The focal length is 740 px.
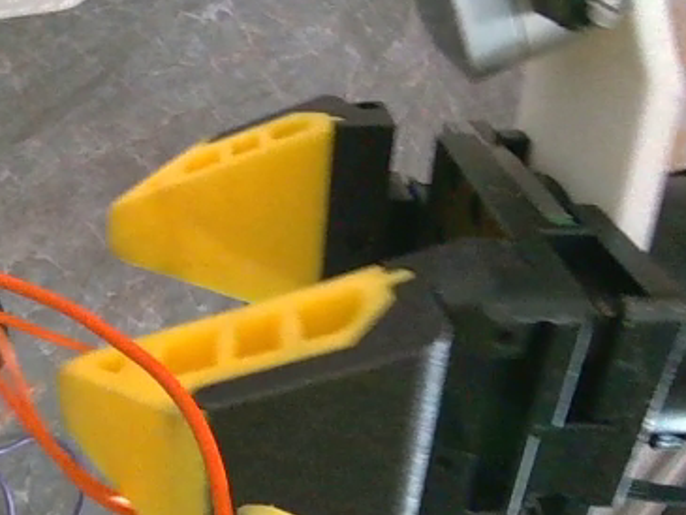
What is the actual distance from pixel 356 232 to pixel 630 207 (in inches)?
2.91

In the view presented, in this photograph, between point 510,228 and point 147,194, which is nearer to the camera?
point 510,228

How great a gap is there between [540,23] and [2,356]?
218 mm

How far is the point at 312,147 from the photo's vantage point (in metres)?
0.18

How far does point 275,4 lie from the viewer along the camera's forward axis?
42.0cm

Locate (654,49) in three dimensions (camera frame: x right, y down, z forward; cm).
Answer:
(4.8, -3.2, 12.3)

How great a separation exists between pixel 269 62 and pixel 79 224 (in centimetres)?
15.3

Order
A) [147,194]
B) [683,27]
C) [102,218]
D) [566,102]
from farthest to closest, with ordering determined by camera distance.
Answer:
1. [683,27]
2. [102,218]
3. [147,194]
4. [566,102]

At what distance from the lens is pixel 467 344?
0.361 feet

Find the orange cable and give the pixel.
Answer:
(203, 444)

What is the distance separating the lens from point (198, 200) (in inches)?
7.23

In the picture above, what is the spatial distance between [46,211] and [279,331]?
21.3cm

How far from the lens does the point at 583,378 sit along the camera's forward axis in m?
0.12

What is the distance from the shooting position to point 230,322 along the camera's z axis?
0.12 meters

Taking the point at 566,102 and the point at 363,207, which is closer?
the point at 566,102

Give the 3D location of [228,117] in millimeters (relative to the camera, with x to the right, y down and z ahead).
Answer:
(-58, -71, 372)

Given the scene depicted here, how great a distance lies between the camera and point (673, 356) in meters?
0.12

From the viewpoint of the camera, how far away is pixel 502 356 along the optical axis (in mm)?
110
